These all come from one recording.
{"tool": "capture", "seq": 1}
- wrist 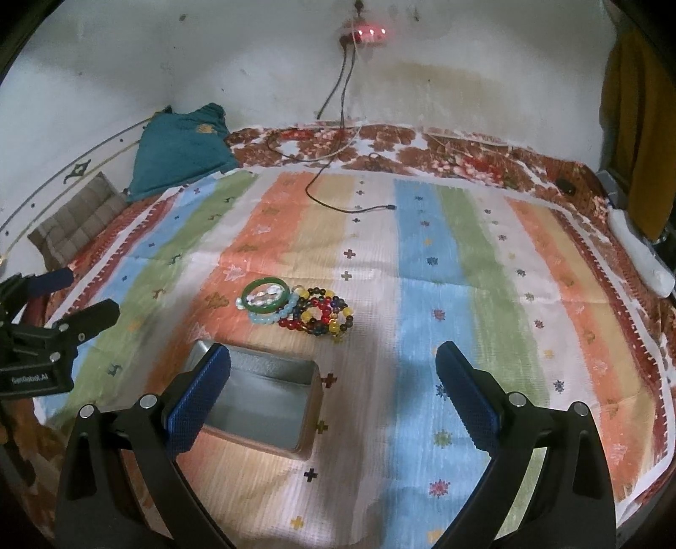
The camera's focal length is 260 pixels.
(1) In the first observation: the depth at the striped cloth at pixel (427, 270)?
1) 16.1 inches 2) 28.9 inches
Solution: 1) 16.1 inches
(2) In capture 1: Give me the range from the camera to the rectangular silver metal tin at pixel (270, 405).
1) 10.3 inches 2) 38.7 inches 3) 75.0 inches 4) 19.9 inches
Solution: 1) 10.3 inches
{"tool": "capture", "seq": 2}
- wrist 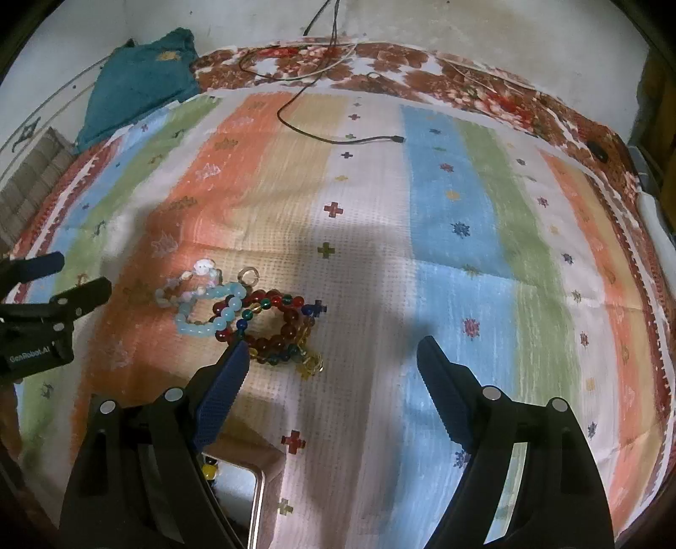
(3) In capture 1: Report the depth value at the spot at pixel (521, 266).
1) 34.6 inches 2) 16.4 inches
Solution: 2) 16.4 inches
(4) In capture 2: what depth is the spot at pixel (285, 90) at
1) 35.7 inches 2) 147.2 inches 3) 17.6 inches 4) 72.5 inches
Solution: 3) 17.6 inches
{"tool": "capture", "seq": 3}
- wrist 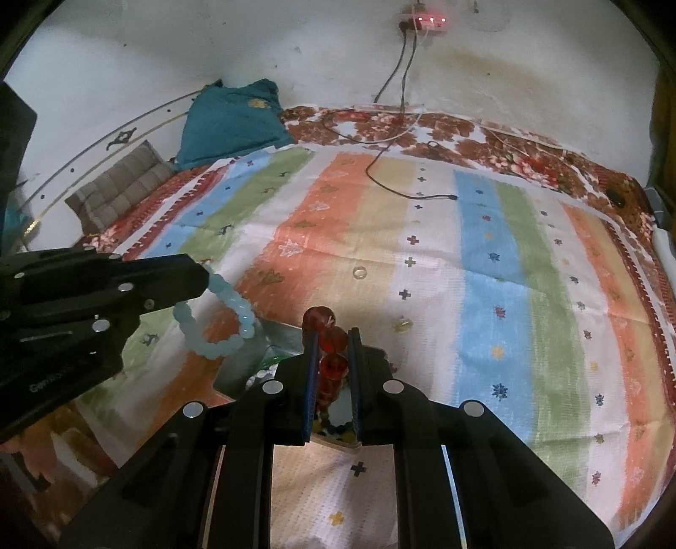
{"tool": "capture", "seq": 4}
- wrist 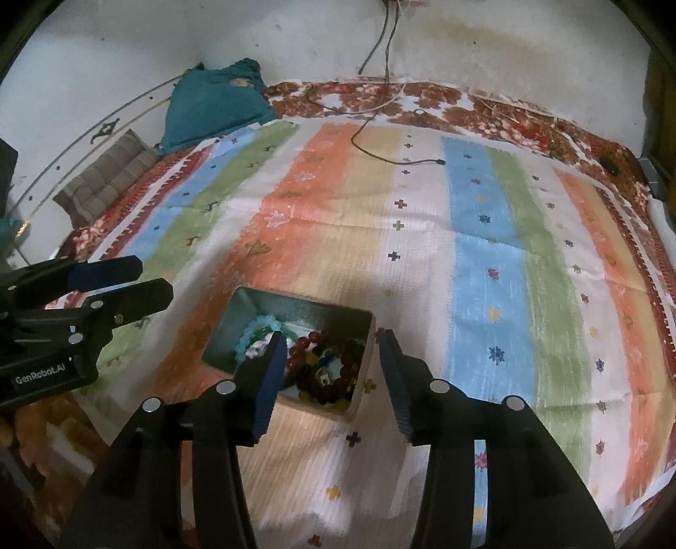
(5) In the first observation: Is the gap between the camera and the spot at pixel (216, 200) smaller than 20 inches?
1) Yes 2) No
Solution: 2) No
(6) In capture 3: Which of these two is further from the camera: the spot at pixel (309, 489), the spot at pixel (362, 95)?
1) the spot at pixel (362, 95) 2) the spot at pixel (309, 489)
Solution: 1) the spot at pixel (362, 95)
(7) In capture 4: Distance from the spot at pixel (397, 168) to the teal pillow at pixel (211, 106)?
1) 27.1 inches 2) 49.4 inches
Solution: 1) 27.1 inches
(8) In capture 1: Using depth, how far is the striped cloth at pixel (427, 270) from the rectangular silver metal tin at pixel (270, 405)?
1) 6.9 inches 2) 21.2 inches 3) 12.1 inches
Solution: 3) 12.1 inches
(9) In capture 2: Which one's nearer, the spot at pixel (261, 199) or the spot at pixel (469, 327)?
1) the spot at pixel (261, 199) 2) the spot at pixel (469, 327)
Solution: 2) the spot at pixel (469, 327)
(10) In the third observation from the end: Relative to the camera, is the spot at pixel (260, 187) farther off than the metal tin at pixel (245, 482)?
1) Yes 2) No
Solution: 1) Yes
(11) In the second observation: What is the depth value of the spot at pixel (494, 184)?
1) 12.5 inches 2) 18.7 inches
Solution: 1) 12.5 inches
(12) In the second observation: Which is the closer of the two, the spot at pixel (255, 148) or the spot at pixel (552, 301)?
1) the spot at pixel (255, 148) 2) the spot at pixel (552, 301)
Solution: 2) the spot at pixel (552, 301)
